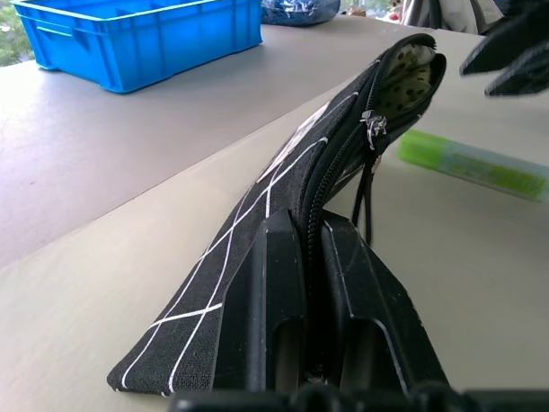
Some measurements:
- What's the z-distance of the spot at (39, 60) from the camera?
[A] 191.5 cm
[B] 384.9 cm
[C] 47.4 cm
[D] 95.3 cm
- C
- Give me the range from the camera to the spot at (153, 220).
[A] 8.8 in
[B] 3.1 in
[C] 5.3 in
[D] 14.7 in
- A
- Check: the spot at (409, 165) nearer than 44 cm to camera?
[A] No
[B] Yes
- B
